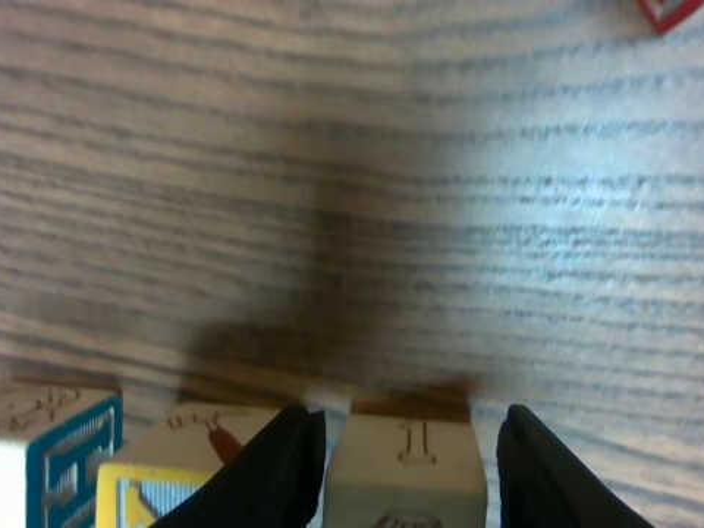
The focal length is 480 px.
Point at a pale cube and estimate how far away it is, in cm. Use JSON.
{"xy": [408, 481], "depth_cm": 8.7}
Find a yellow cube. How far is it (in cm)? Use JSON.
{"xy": [160, 470], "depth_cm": 8.9}
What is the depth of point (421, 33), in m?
0.108
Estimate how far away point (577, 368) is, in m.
0.113
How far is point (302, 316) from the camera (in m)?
0.115
